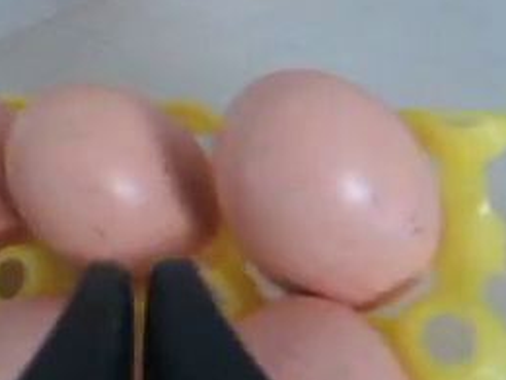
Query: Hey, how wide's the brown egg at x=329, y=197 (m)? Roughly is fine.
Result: 0.04 m
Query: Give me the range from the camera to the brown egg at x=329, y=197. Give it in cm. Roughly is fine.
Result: 17 cm
